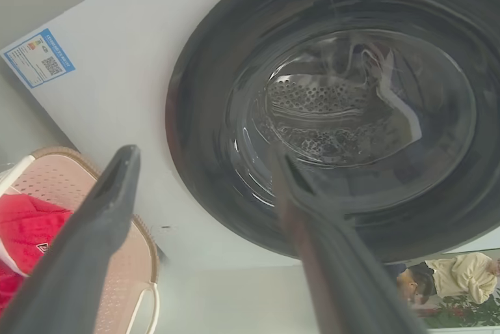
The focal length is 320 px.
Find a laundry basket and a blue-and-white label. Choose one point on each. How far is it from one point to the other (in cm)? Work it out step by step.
Laundry basket: pixel (54, 176), depth ≈ 46.0 cm
Blue-and-white label: pixel (40, 62), depth ≈ 48.2 cm
Offset in the image plane ≈ 17.3 cm
Depth offset = 48.2 − 46.0 = 2.2 cm
Distance = √(offset in the image plane² + depth offset²) = √(17.3² + 2.2²) = 17.4 cm
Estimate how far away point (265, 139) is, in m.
0.491
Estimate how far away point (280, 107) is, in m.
0.471
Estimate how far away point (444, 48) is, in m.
0.340
